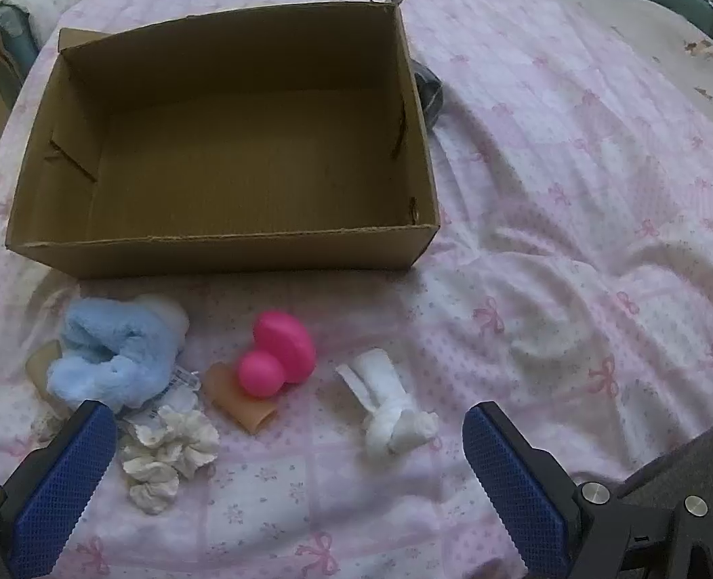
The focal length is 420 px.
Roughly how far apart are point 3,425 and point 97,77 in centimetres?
30.5

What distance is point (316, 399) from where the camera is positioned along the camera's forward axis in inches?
9.78

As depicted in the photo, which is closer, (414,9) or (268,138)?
(268,138)

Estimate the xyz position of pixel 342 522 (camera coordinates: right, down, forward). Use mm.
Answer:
(-4, 126, 201)

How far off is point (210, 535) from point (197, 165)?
11.42 inches

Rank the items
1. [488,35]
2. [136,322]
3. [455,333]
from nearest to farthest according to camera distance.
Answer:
[136,322] → [455,333] → [488,35]

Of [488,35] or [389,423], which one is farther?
[488,35]

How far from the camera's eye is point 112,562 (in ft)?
0.56

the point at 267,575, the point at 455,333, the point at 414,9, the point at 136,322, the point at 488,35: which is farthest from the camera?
the point at 414,9

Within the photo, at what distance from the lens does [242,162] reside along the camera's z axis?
1.098 feet

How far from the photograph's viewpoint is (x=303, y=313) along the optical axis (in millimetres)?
276

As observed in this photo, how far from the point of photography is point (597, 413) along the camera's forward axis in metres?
0.22

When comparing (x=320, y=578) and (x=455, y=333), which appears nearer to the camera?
(x=320, y=578)

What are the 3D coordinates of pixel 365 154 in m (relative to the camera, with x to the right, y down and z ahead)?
(0.010, -0.115, 0.342)

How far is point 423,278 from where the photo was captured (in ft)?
0.94

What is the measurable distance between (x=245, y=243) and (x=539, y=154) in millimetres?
304

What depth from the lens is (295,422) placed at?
237mm

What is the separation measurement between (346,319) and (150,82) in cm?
27.8

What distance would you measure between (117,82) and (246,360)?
0.934 feet

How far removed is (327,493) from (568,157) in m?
0.37

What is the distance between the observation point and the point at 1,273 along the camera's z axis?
28.7cm

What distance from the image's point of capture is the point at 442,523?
20.3 centimetres

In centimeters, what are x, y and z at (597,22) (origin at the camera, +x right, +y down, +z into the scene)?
(58.6, -60.1, 69.6)
